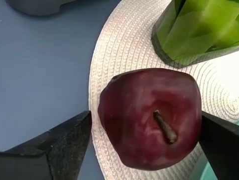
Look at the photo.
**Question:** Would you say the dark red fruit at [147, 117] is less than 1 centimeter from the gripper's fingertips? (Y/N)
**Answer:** N

